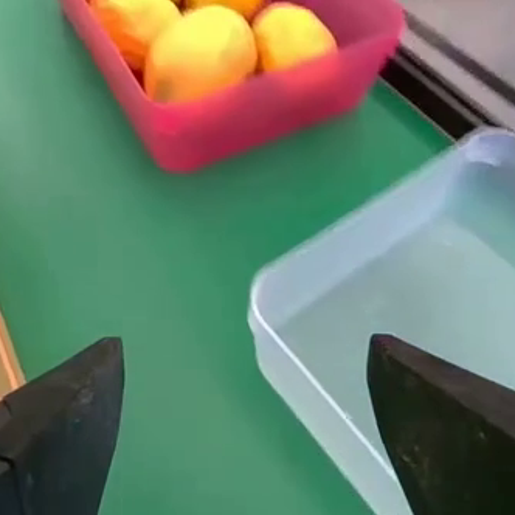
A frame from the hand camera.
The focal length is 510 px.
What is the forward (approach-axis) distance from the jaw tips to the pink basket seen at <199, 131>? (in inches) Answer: Approx. 9.0 inches.
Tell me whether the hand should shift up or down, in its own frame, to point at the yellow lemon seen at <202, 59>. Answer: Go up.
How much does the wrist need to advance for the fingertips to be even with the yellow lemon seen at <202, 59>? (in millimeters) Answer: Estimated 247 millimeters.
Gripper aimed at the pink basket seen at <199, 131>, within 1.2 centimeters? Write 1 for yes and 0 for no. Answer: 0
